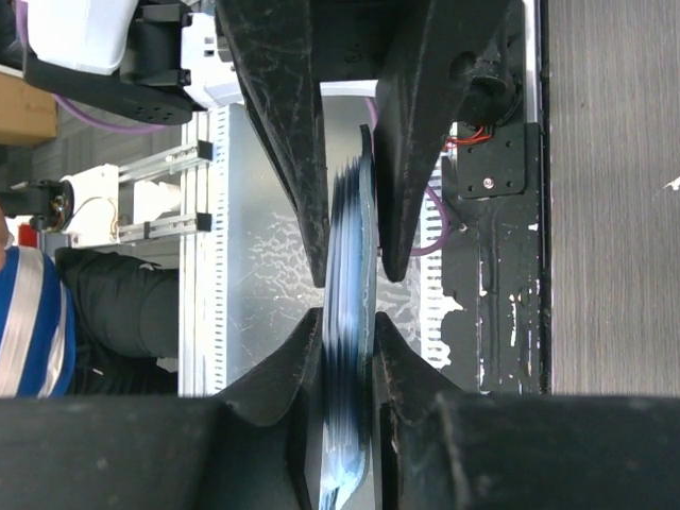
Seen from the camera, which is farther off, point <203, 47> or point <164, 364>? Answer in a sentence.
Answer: From the camera's viewpoint, the farther of point <203, 47> and point <164, 364> is point <164, 364>.
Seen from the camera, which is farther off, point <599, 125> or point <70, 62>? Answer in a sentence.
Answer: From the camera's viewpoint, the farther of point <599, 125> and point <70, 62> is point <599, 125>.
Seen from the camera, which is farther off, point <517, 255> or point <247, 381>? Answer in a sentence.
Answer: From the camera's viewpoint, the farther of point <517, 255> and point <247, 381> is point <517, 255>.
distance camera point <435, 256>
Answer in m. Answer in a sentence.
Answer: By my estimate, point <435, 256> is 0.500 m from the camera.
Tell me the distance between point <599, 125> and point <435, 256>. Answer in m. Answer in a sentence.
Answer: The distance of point <599, 125> from point <435, 256> is about 0.200 m.
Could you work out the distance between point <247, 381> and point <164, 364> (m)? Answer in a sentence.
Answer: Measured point to point, point <247, 381> and point <164, 364> are 1.034 m apart.
